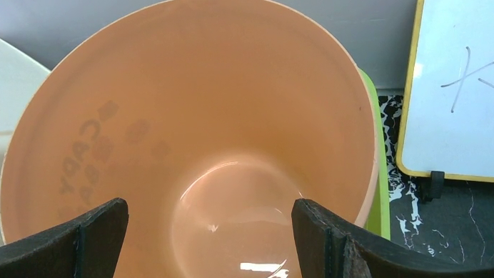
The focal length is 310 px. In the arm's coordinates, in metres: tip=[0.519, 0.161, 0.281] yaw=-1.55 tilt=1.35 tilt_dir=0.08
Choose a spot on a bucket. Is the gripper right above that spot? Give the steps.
Bucket: pixel (197, 117)
Spot straight below the gripper: (264, 274)
Gap right in the image ~ -0.055 m
Gap up in the image ~ 0.158 m
Image right, in the arm's axes = (cos(yaw), sin(yaw)) = (cos(-1.55), sin(-1.55)) = (0.021, -1.000)
Image up, in the arm's axes = (-sin(yaw), cos(yaw)) = (1.000, 0.021)
Move = gap right * image right + gap up * image up = -0.055 * (0.021, -1.000) + 0.158 * (1.000, 0.021) = (0.157, 0.058) m
New position = tip + move = (0.519, 0.161) + (0.157, 0.058) = (0.676, 0.219) m
Distance to move = sqrt(0.157**2 + 0.058**2) = 0.167 m
Lined up (within 0.02 m)? 0.167 >= 0.02, so no
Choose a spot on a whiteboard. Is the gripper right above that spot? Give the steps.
Whiteboard: pixel (464, 124)
Spot straight below the gripper: (264, 274)
Gap right in the image ~ 0.237 m
Gap up in the image ~ 0.142 m
Image right, in the arm's axes = (cos(yaw), sin(yaw)) = (cos(-1.55), sin(-1.55)) = (0.021, -1.000)
Image up, in the arm's axes = (-sin(yaw), cos(yaw)) = (1.000, 0.021)
Move = gap right * image right + gap up * image up = 0.237 * (0.021, -1.000) + 0.142 * (1.000, 0.021) = (0.147, -0.234) m
New position = tip + move = (0.519, 0.161) + (0.147, -0.234) = (0.666, -0.073) m
Distance to move = sqrt(0.147**2 + (-0.234)**2) = 0.276 m
Lined up (within 0.02 m)? 0.276 >= 0.02, so no
